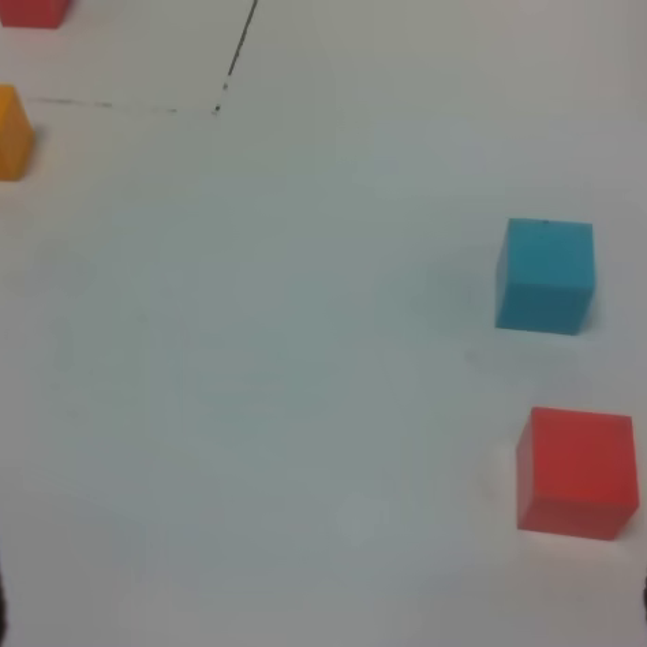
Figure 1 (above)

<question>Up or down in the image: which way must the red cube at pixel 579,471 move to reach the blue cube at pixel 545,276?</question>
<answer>up</answer>
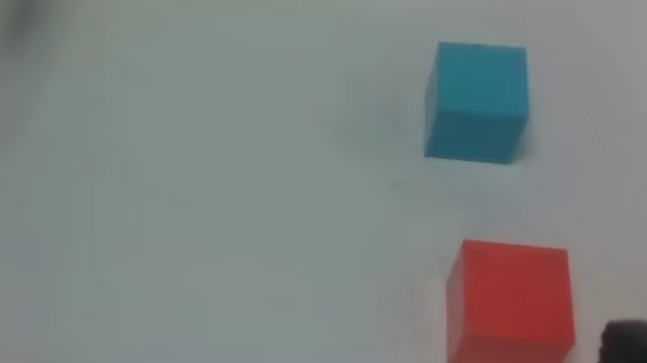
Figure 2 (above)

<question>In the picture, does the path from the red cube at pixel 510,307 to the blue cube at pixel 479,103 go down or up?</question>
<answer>up</answer>
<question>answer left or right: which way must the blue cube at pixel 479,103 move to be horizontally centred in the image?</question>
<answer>left</answer>
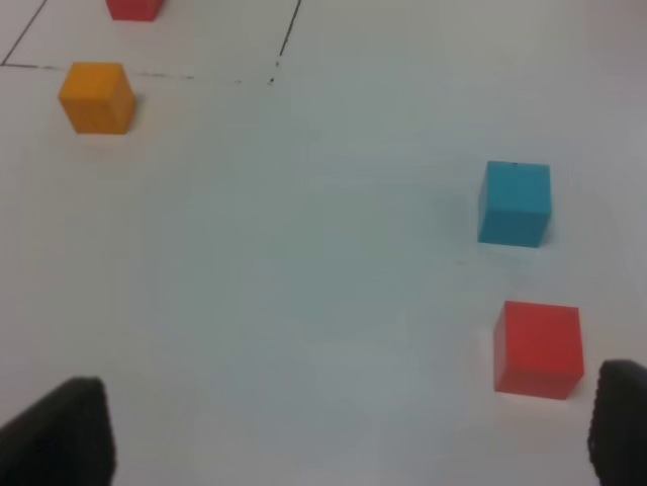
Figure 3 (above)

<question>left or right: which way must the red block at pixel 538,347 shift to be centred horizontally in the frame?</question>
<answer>left</answer>
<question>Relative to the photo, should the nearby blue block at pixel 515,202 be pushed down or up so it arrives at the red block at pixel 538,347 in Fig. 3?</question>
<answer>down</answer>
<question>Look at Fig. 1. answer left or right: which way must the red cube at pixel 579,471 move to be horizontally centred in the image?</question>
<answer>left</answer>
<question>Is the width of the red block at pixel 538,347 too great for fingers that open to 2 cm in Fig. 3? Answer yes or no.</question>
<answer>yes</answer>
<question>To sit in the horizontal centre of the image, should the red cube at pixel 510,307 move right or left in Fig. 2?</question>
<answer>left</answer>
